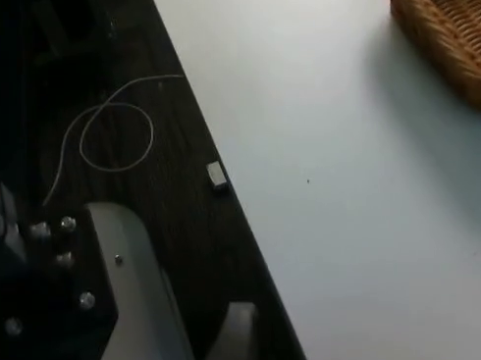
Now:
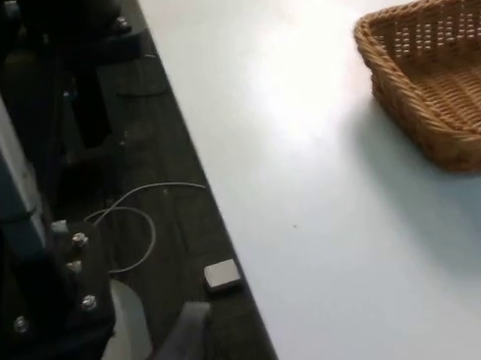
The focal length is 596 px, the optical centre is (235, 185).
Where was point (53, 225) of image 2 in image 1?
[33, 229]
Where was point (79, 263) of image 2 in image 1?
[69, 255]
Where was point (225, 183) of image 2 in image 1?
[227, 130]
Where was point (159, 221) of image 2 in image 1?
[156, 116]
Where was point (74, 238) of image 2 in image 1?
[61, 224]
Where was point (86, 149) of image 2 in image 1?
[73, 40]
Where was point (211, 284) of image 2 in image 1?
[215, 183]
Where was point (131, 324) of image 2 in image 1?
[132, 254]
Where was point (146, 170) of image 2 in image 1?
[139, 60]
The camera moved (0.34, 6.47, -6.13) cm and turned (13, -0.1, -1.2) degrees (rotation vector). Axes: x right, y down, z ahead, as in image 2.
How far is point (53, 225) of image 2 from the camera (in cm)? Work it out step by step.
Same point in image 1: (33, 229)
Lens distortion: small
With the camera's turn undone = (33, 229) rotated by (-13, 0.1, 1.2) degrees = (23, 365)
Shift in y = 365 - 225 = 140 px
Pixels from centre = 365 - 185 = 180 px
Depth = (focal length × move down - pixels from centre × move ahead) / shift = (596 × 6.47 - 180 × (-6.13)) / 140 = (3856.12 - (-1103.4)) / 140 = 4959.52 / 140 = 35.4 cm
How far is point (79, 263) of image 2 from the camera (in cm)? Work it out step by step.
Same point in image 1: (69, 255)
Lens distortion: small
With the camera's turn undone = (69, 255) rotated by (-13, 0.1, 1.2) degrees = (58, 395)
Shift in y = 395 - 263 = 132 px
Pixels from centre = 395 - 185 = 210 px
Depth = (focal length × move down - pixels from centre × move ahead) / shift = (596 × 6.47 - 210 × (-6.13)) / 132 = (3856.12 - (-1287.3)) / 132 = 5143.42 / 132 = 39.0 cm
